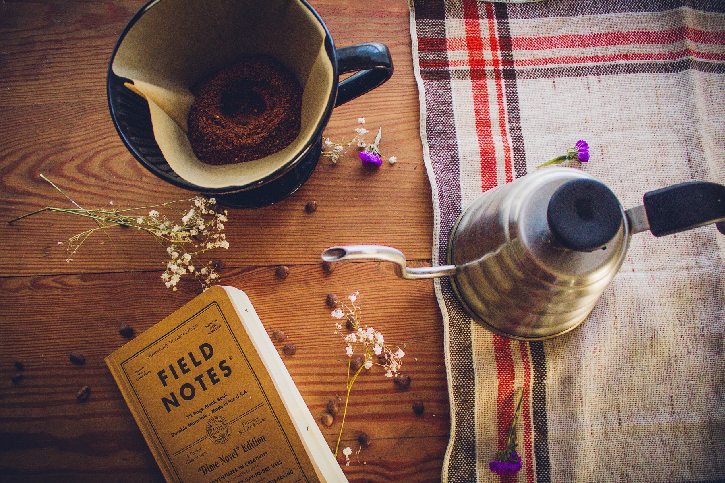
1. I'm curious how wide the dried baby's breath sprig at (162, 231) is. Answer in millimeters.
about 60 millimeters
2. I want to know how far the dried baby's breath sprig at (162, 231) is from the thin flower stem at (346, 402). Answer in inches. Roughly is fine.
about 7 inches
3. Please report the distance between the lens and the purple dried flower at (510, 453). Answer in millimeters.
about 304 millimeters
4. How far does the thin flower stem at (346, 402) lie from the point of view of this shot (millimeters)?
about 321 millimeters
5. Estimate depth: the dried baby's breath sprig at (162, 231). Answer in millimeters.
about 314 millimeters
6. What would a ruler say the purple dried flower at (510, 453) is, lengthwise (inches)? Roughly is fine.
about 2 inches
